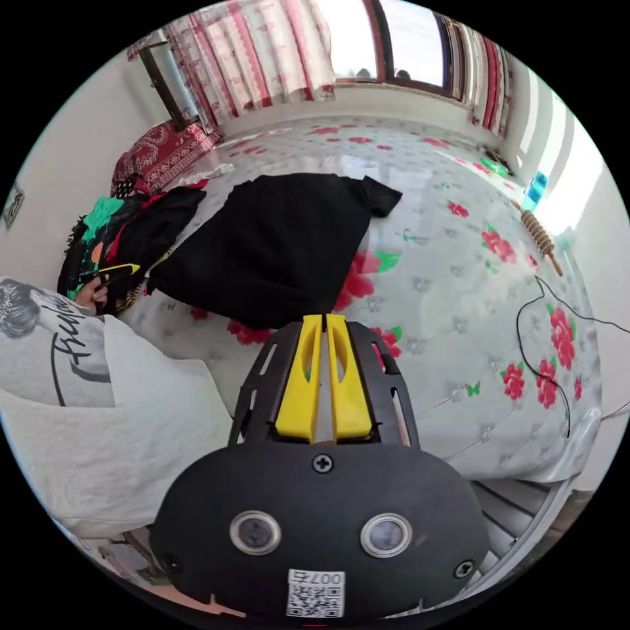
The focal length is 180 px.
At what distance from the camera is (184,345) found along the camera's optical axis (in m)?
0.466

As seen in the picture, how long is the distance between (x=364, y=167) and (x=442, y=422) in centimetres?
108.3

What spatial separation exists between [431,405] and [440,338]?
0.155m

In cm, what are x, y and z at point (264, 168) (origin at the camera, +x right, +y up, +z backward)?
(-30.8, 92.2, -86.9)

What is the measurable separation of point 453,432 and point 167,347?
2.682 feet

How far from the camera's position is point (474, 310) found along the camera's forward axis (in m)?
0.385

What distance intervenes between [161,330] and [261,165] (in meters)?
1.123

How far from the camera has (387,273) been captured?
0.462m

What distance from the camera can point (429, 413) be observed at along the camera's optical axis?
1.039 ft

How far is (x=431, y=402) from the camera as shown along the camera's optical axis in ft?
1.068

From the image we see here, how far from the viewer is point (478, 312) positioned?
1.252 ft

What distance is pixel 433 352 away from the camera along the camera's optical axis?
36.7cm

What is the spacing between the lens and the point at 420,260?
465 mm

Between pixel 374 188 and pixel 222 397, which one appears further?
pixel 374 188

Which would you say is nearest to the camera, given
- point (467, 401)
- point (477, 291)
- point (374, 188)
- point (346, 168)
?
point (467, 401)

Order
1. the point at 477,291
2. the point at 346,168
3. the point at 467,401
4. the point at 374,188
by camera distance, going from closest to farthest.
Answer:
1. the point at 467,401
2. the point at 477,291
3. the point at 374,188
4. the point at 346,168

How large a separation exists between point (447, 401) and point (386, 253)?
1.370ft

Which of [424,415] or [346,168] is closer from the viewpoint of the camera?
[424,415]

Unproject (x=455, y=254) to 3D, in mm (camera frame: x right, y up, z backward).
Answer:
(440, 205, -458)

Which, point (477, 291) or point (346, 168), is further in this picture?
point (346, 168)

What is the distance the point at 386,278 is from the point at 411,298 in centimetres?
8.6

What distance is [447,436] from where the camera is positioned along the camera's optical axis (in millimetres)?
289

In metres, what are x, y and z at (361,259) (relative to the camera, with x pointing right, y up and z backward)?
(0.129, 0.171, -0.492)
